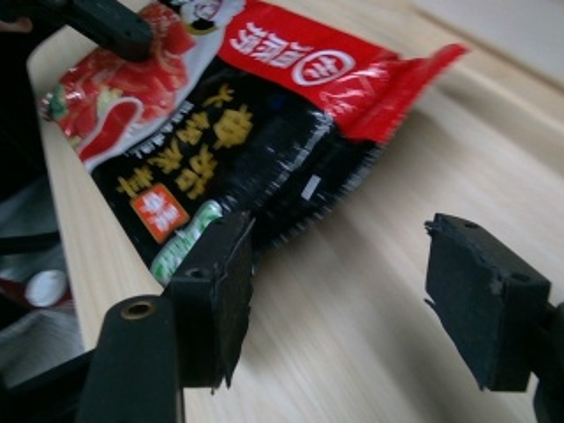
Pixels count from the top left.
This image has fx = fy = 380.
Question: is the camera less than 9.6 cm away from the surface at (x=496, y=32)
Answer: no

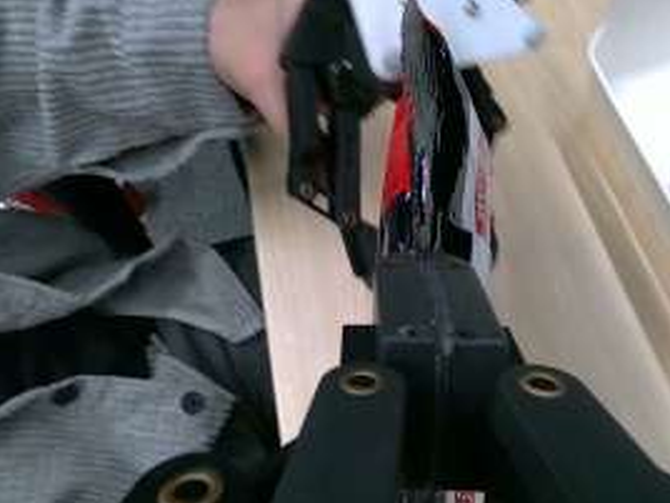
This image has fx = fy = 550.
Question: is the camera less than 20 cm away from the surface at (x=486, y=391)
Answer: yes

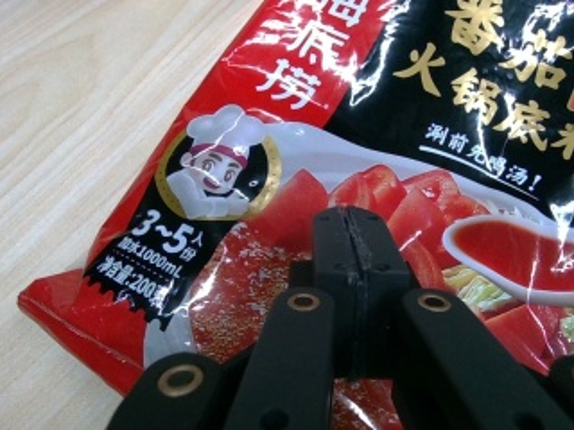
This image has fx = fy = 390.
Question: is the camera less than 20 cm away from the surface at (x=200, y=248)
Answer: yes

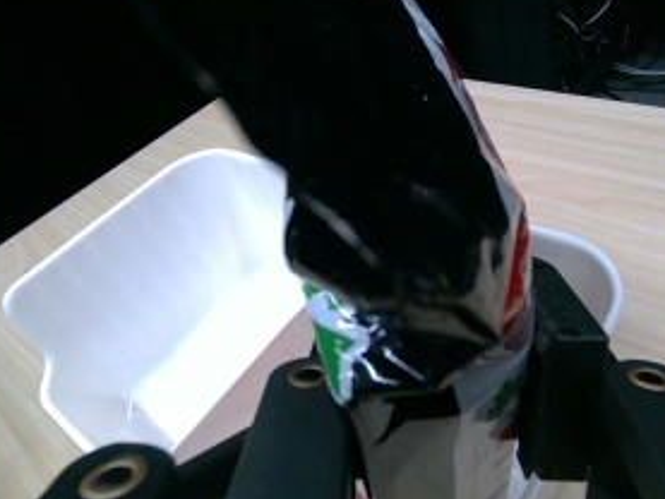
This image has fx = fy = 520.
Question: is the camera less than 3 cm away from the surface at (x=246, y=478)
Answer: no

